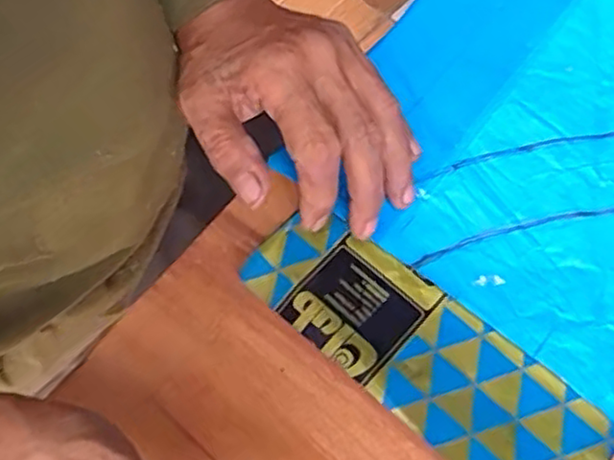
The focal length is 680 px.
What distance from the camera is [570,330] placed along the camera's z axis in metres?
0.36

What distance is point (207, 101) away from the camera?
1.136ft

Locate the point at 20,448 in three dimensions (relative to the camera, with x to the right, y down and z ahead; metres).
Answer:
(-0.105, 0.080, 0.245)

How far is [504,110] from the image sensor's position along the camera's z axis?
41.3cm

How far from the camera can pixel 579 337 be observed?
1.187 ft

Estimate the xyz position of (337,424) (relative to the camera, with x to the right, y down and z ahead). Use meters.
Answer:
(0.015, 0.100, 0.352)

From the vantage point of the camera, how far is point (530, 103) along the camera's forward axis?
16.34 inches

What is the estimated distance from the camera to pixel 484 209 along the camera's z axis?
1.289 ft

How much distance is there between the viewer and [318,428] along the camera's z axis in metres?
0.35

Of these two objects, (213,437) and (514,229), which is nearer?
(213,437)

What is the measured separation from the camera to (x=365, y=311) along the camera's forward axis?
369 millimetres

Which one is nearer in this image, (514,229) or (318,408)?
(318,408)

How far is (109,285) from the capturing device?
0.45 metres

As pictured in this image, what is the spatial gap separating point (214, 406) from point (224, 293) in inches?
2.41

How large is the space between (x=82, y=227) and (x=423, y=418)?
199 mm

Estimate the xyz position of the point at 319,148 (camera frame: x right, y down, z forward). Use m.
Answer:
(0.006, -0.040, 0.328)

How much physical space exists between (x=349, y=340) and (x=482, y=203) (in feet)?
0.37

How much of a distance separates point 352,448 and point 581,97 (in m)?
0.25

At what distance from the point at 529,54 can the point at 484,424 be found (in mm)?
229

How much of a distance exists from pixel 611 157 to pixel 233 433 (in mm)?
267
